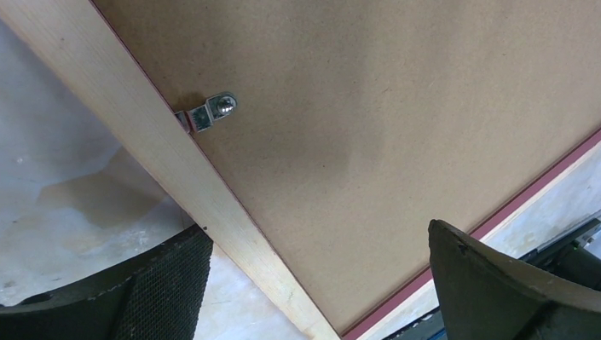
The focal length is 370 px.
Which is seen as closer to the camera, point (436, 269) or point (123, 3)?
point (123, 3)

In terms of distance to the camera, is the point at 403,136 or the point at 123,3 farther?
the point at 403,136

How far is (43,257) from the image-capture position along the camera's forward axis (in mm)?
125

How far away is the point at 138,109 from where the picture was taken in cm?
10.4

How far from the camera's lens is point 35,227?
11.8 centimetres

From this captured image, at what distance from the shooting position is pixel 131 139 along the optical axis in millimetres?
107

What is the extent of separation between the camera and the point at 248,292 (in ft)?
0.636

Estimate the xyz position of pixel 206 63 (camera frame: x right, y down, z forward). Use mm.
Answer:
(-28, -32, 114)

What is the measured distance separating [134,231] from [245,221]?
0.132ft

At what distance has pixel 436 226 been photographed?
13.5cm

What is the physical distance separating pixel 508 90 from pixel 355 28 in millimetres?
127

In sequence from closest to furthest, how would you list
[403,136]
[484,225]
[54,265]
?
[54,265], [403,136], [484,225]

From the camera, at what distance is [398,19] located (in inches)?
5.50

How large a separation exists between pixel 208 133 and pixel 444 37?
0.356ft

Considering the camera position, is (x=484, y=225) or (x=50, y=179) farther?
(x=484, y=225)

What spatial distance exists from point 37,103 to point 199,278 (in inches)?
2.83

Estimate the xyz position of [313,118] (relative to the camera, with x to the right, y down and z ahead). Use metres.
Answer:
(0.005, -0.020, 0.146)

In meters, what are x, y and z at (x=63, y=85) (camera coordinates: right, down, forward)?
(-0.063, -0.022, 0.102)

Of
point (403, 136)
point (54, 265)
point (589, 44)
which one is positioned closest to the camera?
point (54, 265)

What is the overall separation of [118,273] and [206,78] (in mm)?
61

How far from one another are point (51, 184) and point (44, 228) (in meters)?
0.017

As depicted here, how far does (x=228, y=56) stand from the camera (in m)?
0.116

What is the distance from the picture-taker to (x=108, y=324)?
77 mm
